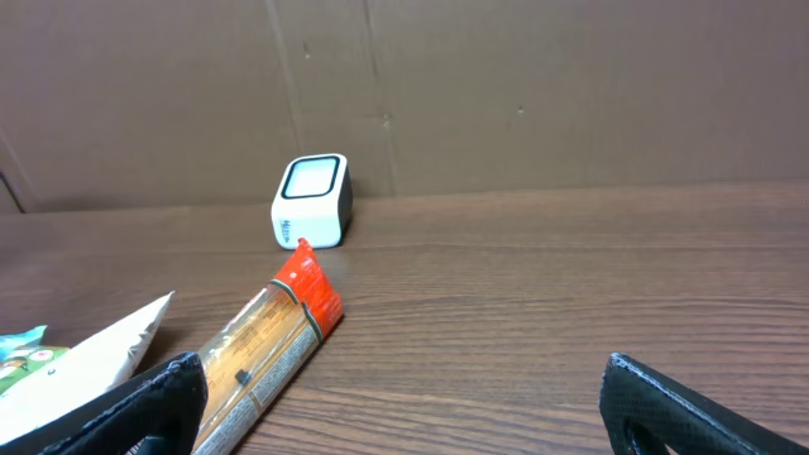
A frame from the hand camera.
Relative to the gripper, the green packet @ <27, 359> is on the left.
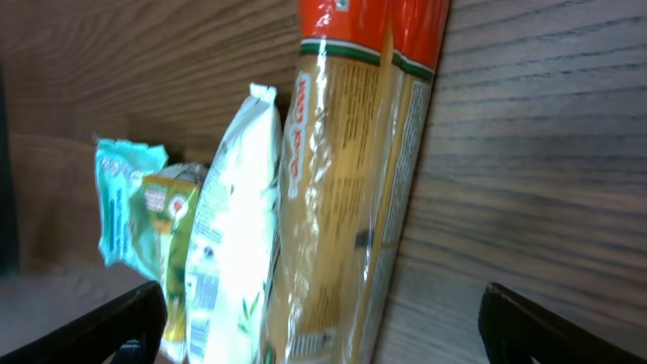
Relative to the gripper, the teal packet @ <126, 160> is on the left.
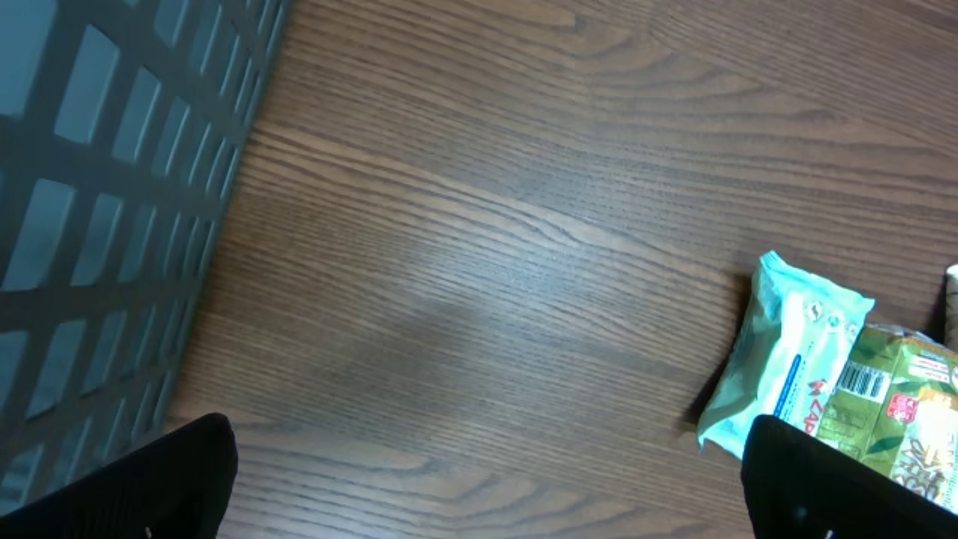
Relative to the gripper, the green packet @ <889, 419> is on the right.
